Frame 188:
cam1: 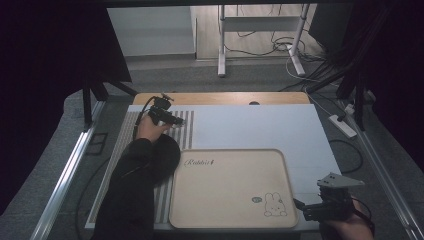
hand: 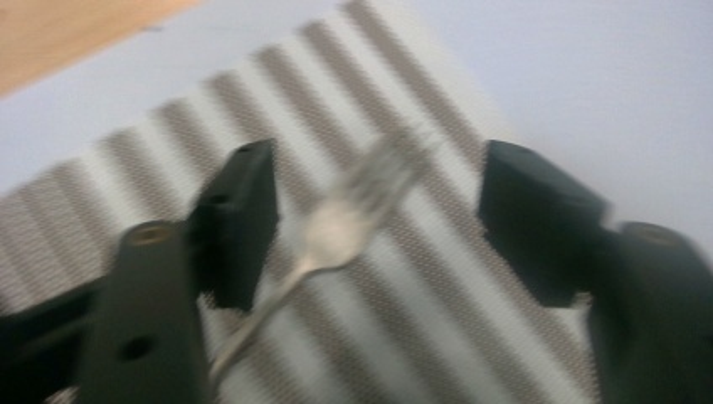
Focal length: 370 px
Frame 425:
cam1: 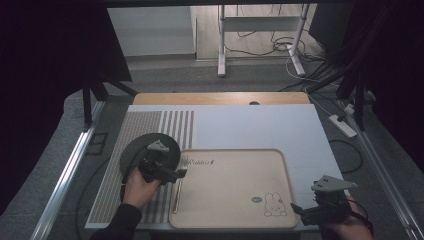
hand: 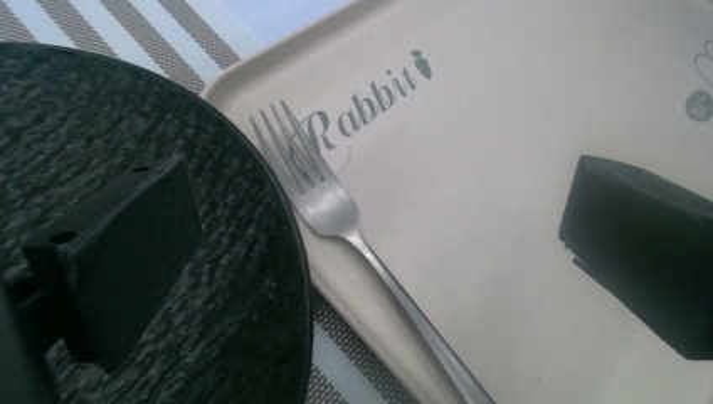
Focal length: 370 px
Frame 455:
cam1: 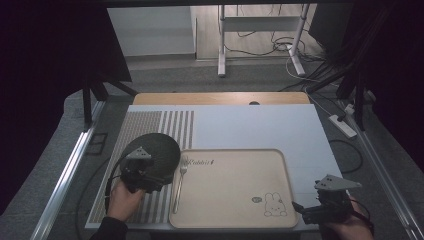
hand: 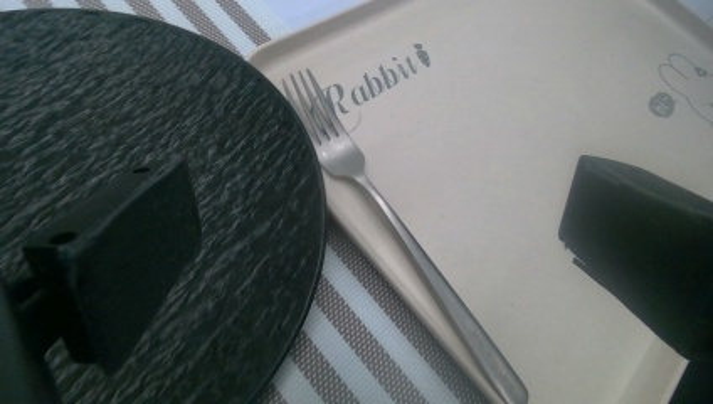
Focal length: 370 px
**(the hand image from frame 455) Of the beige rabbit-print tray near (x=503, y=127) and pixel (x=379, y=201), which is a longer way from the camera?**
The beige rabbit-print tray near (x=503, y=127).

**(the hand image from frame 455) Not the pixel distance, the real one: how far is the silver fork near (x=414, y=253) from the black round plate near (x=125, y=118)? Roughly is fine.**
Somewhere around 153 mm.

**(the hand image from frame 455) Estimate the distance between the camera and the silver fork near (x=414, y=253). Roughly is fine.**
Maybe 181 mm.

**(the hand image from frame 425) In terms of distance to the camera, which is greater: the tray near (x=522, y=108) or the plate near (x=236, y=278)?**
The tray sits farther back.

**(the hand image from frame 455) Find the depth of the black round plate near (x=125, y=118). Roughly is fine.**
Maybe 172 mm.

